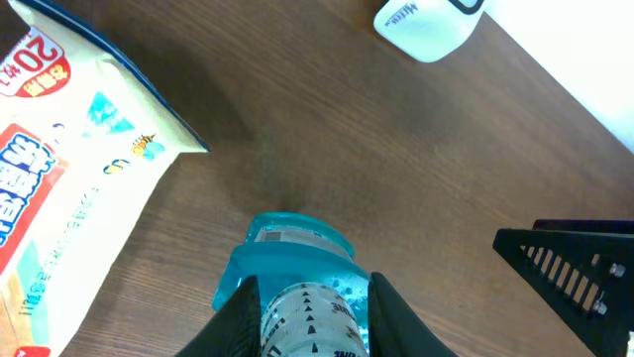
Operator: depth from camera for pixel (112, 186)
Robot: From the lens, pixel (112, 186) is about 215 millimeters away.
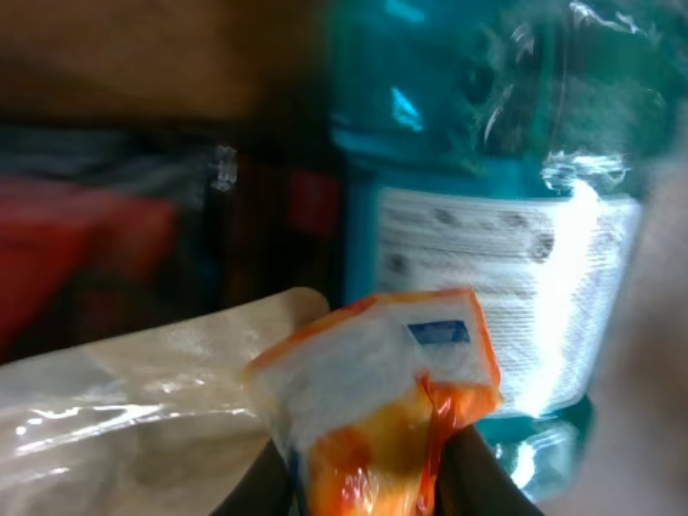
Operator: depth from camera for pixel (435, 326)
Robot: From the lens, pixel (435, 326) is about 90 millimeters away.
